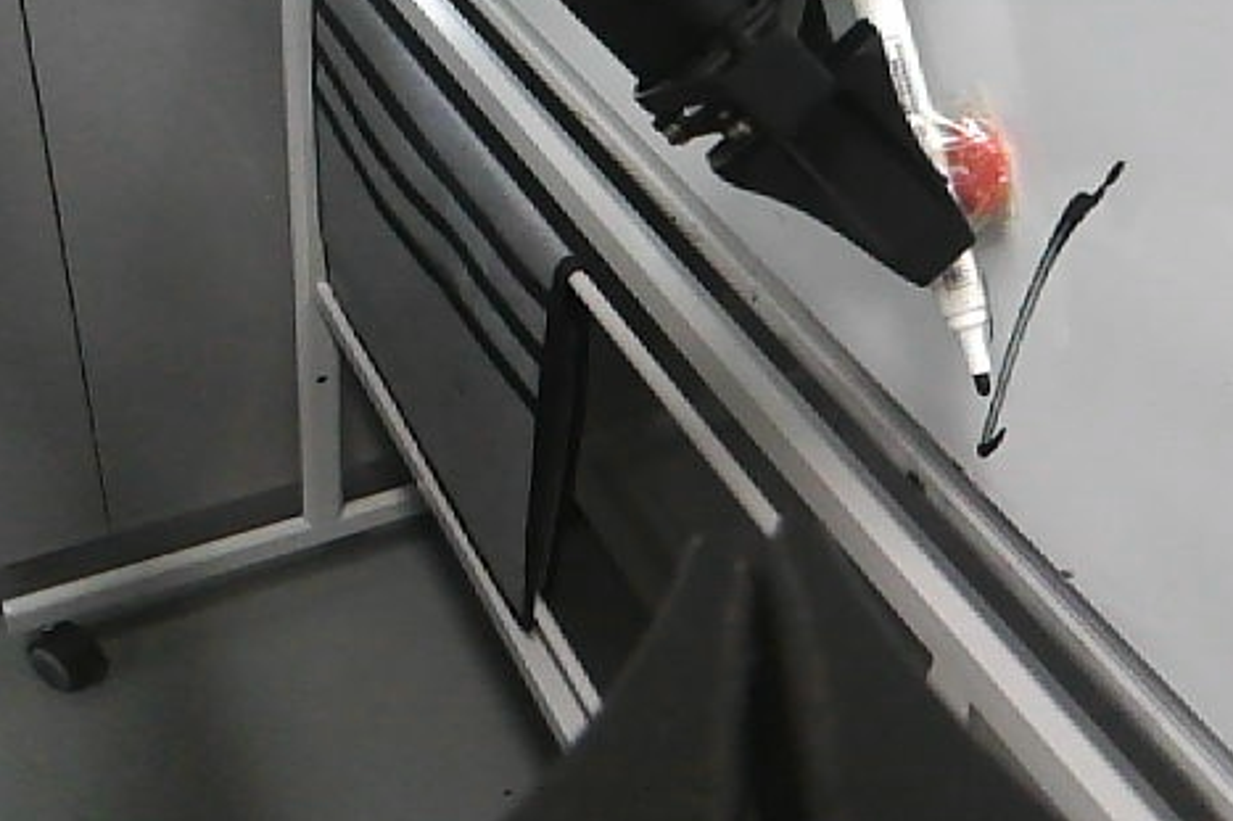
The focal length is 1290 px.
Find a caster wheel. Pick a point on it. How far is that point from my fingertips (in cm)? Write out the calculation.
Where the fingertips would meet: pixel (773, 624), depth ≈ 11.7 cm
Caster wheel: pixel (64, 656), depth ≈ 117.8 cm
Ahead = object depth − fingertip depth = 117.8 − 11.7 = 106.1 cm
Right of the fingertips ≈ -63.4 cm
Down from the fingertips ≈ 31.3 cm
Straight-line distance = √(ahead² + right² + down²) = √(106.1² + (-63.4)² + 31.3²) = 127.5 cm
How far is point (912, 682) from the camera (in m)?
0.084
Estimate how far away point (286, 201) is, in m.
1.071
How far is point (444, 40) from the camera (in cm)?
70.7
